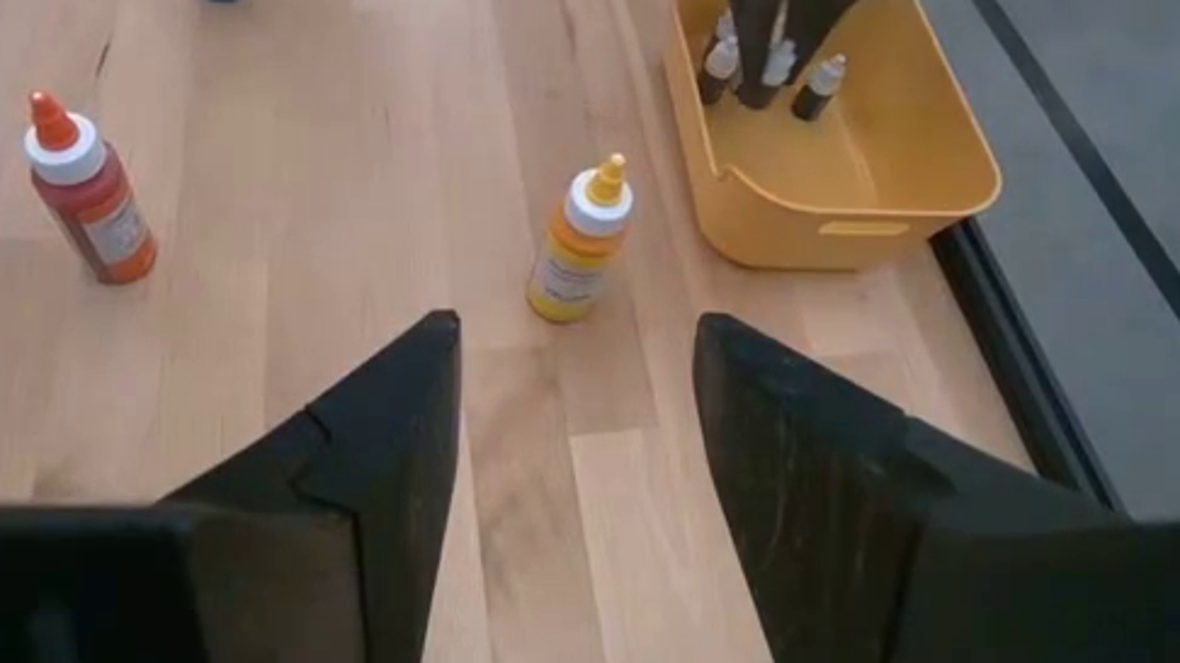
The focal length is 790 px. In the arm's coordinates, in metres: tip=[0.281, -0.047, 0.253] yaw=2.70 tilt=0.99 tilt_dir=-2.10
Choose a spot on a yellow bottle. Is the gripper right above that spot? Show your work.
Yellow bottle: at (583, 241)
Going straight down, the gripper lands at: (447, 641)
Offset right in the image ≈ 0.047 m
Offset up in the image ≈ 0.146 m
Image right, in the arm's axes = (cos(yaw), sin(yaw)) = (cos(2.70), sin(2.70)) = (-0.904, 0.427)
Image up, in the arm's axes = (-sin(yaw), cos(yaw)) = (-0.427, -0.904)
Move = offset right × image right + offset up × image up = 0.047 × (-0.904, 0.427) + 0.146 × (-0.427, -0.904) = (-0.105, -0.112) m
New position = tip + move = (0.281, -0.047) + (-0.105, -0.112) = (0.176, -0.159) m
Length of the move = √((-0.105)² + (-0.112)²) = 0.154 m
Lined up (within 0.02 m)? 0.154 ≥ 0.02, so no
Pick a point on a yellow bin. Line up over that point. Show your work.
Yellow bin: at (826, 222)
Going straight down, the gripper lands at: (447, 641)
Offset right in the image ≈ 0.172 m
Offset up in the image ≈ 0.176 m
Image right, in the arm's axes = (cos(yaw), sin(yaw)) = (cos(2.70), sin(2.70)) = (-0.904, 0.427)
Image up, in the arm's axes = (-sin(yaw), cos(yaw)) = (-0.427, -0.904)
Move = offset right × image right + offset up × image up = 0.172 × (-0.904, 0.427) + 0.176 × (-0.427, -0.904) = (-0.231, -0.086) m
New position = tip + move = (0.281, -0.047) + (-0.231, -0.086) = (0.050, -0.133) m
Length of the move = √((-0.231)² + (-0.086)²) = 0.246 m
Already lined up (within 0.02 m)? 0.246 ≥ 0.02, so no
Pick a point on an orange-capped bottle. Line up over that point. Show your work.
Orange-capped bottle: at (76, 166)
Going straight down, the gripper lands at: (447, 641)
Offset right in the image ≈ -0.163 m
Offset up in the image ≈ 0.153 m
Image right, in the arm's axes = (cos(yaw), sin(yaw)) = (cos(2.70), sin(2.70)) = (-0.904, 0.427)
Image up, in the arm's axes = (-sin(yaw), cos(yaw)) = (-0.427, -0.904)
Move = offset right × image right + offset up × image up = -0.163 × (-0.904, 0.427) + 0.153 × (-0.427, -0.904) = (0.082, -0.208) m
New position = tip + move = (0.281, -0.047) + (0.082, -0.208) = (0.363, -0.255) m
Length of the move = √(0.082² + (-0.208)²) = 0.224 m
Already lined up (within 0.02 m)? 0.224 ≥ 0.02, so no
